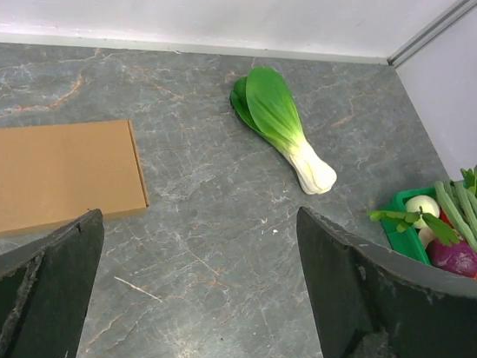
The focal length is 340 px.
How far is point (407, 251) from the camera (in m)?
0.593
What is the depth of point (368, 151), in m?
0.698
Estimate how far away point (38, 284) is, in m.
0.088
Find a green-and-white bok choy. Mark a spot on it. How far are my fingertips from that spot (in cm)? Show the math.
Where the fingertips would meet: at (199, 219), depth ≈ 14.9 cm
Green-and-white bok choy: at (281, 127), depth ≈ 56.1 cm
Forward = object depth − fingertip depth = 56.1 − 14.9 = 41.2 cm
Right of the fingertips ≈ 13.0 cm
Down from the fingertips ≈ -9.7 cm
Total distance = √(forward² + right² + down²) = √(41.2² + 13.0² + (-9.7)²) = 44.3 cm
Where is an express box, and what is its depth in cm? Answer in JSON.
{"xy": [51, 176], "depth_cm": 41.9}
